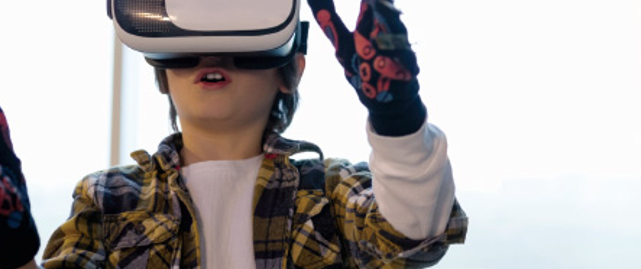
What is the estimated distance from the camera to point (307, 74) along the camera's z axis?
6.16 ft

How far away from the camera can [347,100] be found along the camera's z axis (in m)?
1.87

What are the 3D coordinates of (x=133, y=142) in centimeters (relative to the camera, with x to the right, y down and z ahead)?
(-41, 2, 195)

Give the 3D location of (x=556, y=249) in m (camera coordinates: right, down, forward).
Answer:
(0.50, 0.24, 1.89)

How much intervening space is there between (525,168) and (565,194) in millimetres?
100

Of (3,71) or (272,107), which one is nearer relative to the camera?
(272,107)

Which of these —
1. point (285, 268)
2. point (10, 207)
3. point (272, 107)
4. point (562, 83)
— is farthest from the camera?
point (562, 83)

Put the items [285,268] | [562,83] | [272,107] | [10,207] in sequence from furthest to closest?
[562,83], [272,107], [285,268], [10,207]

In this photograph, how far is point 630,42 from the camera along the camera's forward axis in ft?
6.19

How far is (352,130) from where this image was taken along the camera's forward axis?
6.10 ft

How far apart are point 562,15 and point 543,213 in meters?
0.43

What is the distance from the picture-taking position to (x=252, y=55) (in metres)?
0.78

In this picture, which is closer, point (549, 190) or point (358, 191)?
point (358, 191)

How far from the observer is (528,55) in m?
1.90

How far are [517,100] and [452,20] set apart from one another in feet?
0.72

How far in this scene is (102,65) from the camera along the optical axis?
6.48 feet

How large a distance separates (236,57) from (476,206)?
1.19 meters

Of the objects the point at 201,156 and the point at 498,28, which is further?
the point at 498,28

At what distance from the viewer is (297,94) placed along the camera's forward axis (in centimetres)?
95

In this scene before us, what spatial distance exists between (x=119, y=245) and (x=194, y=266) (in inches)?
2.8

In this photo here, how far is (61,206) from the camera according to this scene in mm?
1961

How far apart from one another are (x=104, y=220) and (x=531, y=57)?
4.26 ft

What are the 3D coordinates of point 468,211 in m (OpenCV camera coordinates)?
(0.31, 0.16, 1.89)
